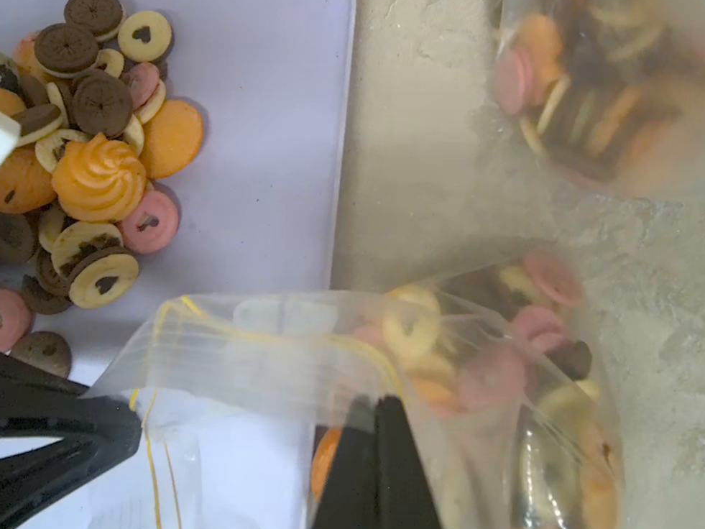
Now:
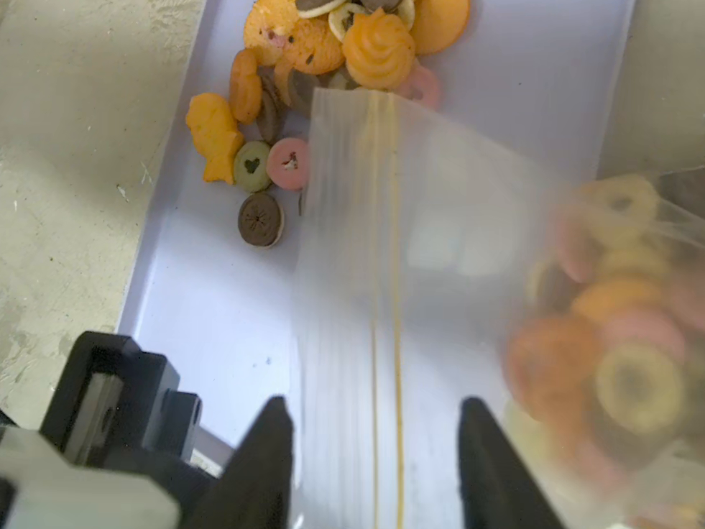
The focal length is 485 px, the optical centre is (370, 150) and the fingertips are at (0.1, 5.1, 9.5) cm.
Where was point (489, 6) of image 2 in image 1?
[222, 126]
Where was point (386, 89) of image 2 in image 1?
[111, 220]
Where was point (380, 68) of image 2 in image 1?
[101, 199]
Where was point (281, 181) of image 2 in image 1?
out of view
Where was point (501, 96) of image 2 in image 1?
[240, 214]
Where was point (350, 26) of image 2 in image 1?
[62, 156]
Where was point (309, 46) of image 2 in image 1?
[9, 181]
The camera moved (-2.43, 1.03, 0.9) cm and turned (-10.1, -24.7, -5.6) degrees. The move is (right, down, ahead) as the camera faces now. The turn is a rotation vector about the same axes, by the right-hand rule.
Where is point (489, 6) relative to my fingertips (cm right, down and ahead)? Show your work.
Match in image 1: (222, 126)
Lens distortion: small
With the camera's turn undone = (222, 126) rotated by (10.1, 24.7, 5.6) degrees = (442, 36)
Shift in x = 442 - 489 = -47 px
Pixels from centre = 442 - 370 = 72 px
Depth = (focal length * move right - pixels from centre * move ahead) / shift = (485 * (-2.43) - 72 * 0.9) / (-47) = (-1178.55 - 64.8) / (-47) = -1243.35 / (-47) = 26.5 cm
Right of the camera ~ 6.5 cm
Down from the camera ~ -7.4 cm
Offset = (right, down, depth) - fingertips = (6.5, -7.4, 26.5) - (0.1, 5.1, 9.5) = (6.4, -12.5, 17.0) cm
Would the fingertips close on that exact spot? no
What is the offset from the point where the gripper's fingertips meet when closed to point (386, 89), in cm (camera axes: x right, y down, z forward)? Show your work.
Match in image 1: (111, 220)
Lens distortion: small
With the camera's turn undone = (111, 220) rotated by (10.1, 24.7, 5.6) degrees = (341, 117)
Shift in x = 341 - 386 = -45 px
Pixels from centre = 341 - 370 = -29 px
Depth = (focal length * move right - pixels from centre * move ahead) / shift = (485 * (-2.43) - (-29) * 0.9) / (-45) = (-1178.55 - (-26.1)) / (-45) = -1152.45 / (-45) = 25.6 cm
Right of the camera ~ 0.9 cm
Down from the camera ~ -3.0 cm
Offset = (right, down, depth) - fingertips = (0.9, -3.0, 25.6) - (0.1, 5.1, 9.5) = (0.8, -8.1, 16.1) cm
Would the fingertips close on that exact spot? no
